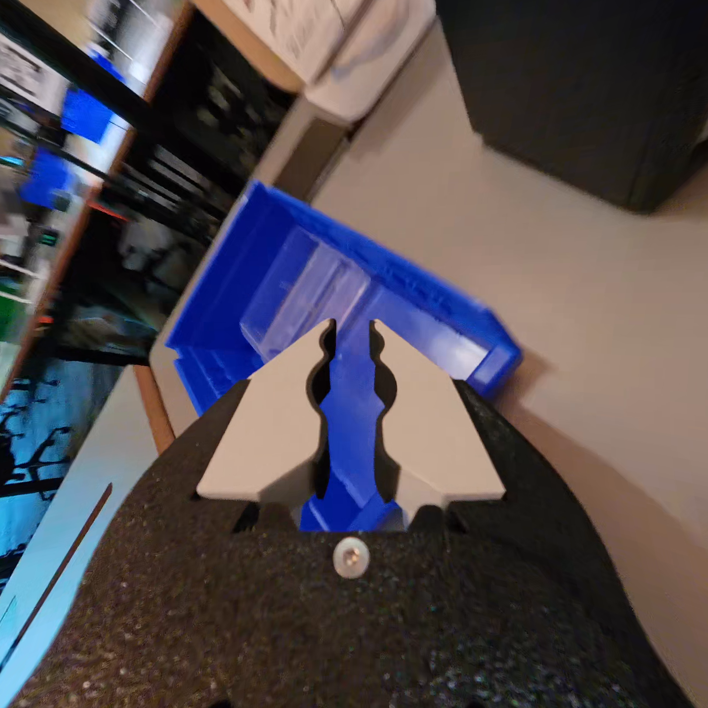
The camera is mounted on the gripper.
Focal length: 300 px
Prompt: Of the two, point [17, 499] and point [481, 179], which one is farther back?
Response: Point [17, 499]

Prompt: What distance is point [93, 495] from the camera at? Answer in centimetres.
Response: 56.2 centimeters

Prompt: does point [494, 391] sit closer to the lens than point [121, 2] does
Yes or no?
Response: Yes

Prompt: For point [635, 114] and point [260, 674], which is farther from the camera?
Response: Point [635, 114]

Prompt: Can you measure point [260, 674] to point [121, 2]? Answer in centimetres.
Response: 187.4 centimeters

